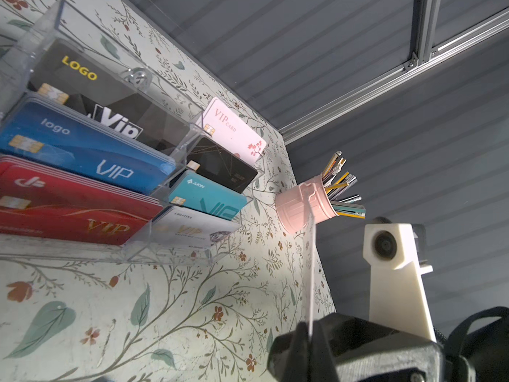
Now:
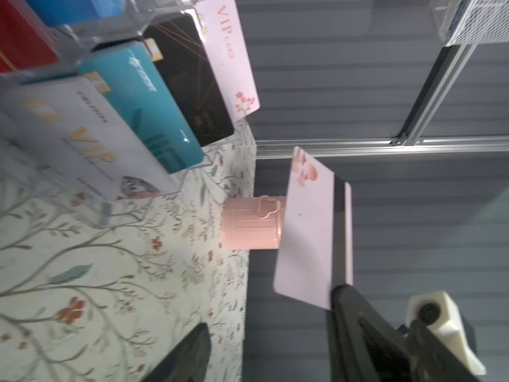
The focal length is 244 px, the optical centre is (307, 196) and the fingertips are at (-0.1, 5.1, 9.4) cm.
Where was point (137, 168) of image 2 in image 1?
[214, 227]
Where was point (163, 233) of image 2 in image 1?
[243, 248]
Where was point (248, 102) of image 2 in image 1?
[258, 146]
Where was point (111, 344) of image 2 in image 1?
[244, 323]
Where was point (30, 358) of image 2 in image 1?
[212, 341]
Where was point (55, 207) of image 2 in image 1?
[186, 266]
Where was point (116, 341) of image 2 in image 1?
[245, 321]
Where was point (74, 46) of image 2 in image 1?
[162, 190]
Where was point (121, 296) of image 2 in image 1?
[237, 296]
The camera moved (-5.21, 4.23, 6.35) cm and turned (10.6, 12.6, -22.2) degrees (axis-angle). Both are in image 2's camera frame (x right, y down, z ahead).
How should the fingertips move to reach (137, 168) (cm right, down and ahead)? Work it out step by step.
In image 1: (214, 227)
Lens distortion: small, but non-square pixels can throw off triangulation
Depth ≈ 16.0 cm
Right of the camera = (x - centre x) * depth / focal length = (137 - 307) * 16.0 / 244 = -11.1 cm
Down from the camera = (y - centre y) * depth / focal length = (168 - 196) * 16.0 / 244 = -1.8 cm
Offset = (right, down, depth) - fingertips = (-11.1, -1.8, 16.0) - (-0.1, 5.1, 9.4) = (-11.0, -6.9, 6.6) cm
Between the fingers? no
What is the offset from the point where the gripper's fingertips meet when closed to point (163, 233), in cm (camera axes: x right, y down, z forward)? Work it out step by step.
In image 1: (243, 248)
Lens distortion: small, but non-square pixels can throw off triangulation
Depth ≈ 25.7 cm
Right of the camera ≈ -15.2 cm
Down from the camera ≈ 3.7 cm
Offset = (right, down, depth) - fingertips = (-15.2, 3.7, 25.7) - (-0.1, 5.1, 9.4) = (-15.1, -1.4, 16.3) cm
Between the fingers? no
